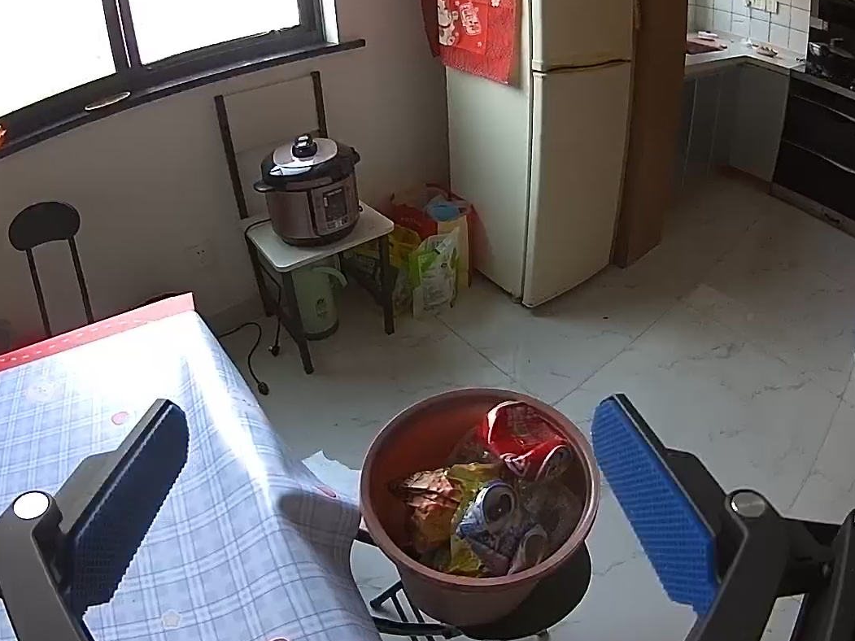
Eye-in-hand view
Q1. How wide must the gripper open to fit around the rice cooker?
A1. around 0.287 m

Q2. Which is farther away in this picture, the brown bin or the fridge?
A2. the fridge

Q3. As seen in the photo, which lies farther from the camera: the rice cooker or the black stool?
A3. the rice cooker

